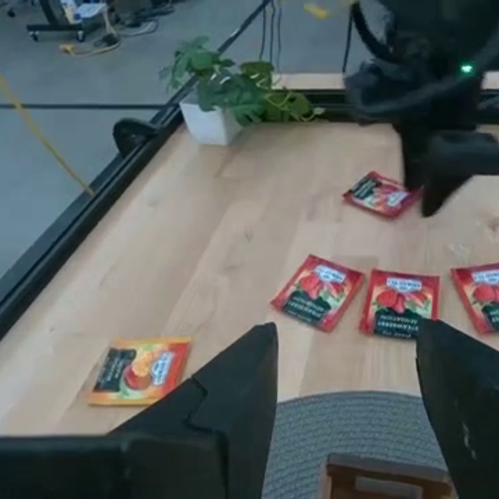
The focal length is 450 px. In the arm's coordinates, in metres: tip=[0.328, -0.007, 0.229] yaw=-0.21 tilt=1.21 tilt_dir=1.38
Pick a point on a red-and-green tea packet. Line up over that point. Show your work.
Red-and-green tea packet: at (318, 293)
Where the gripper would land: below the image
Gap right in the image ≈ -0.011 m
Gap up in the image ≈ 0.233 m
Image right, in the arm's axes = (cos(yaw), sin(yaw)) = (cos(-0.21), sin(-0.21)) = (0.978, -0.208)
Image up, in the arm's axes = (-sin(yaw), cos(yaw)) = (0.208, 0.978)
Move = gap right × image right + gap up × image up = -0.011 × (0.978, -0.208) + 0.233 × (0.208, 0.978) = (0.038, 0.230) m
New position = tip + move = (0.328, -0.007) + (0.038, 0.230) = (0.366, 0.223) m
Length of the move = √(0.038² + 0.230²) = 0.233 m
Already lined up (within 0.02 m)? 0.233 ≥ 0.02, so no
